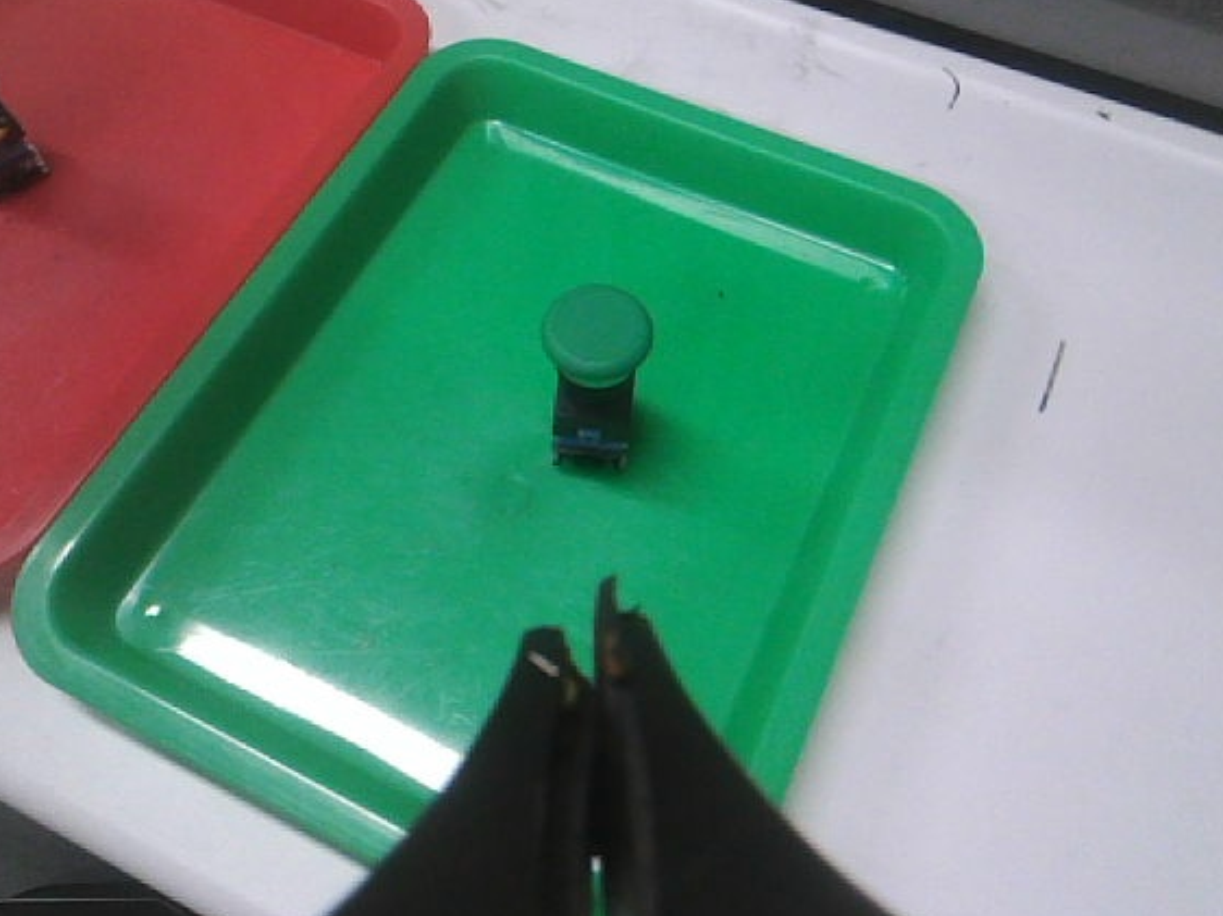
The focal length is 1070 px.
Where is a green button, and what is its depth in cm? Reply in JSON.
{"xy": [599, 329], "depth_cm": 35.9}
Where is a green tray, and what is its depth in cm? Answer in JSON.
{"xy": [294, 582], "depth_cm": 39.1}
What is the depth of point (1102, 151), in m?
0.51
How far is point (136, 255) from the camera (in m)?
0.46
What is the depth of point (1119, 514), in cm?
41.3
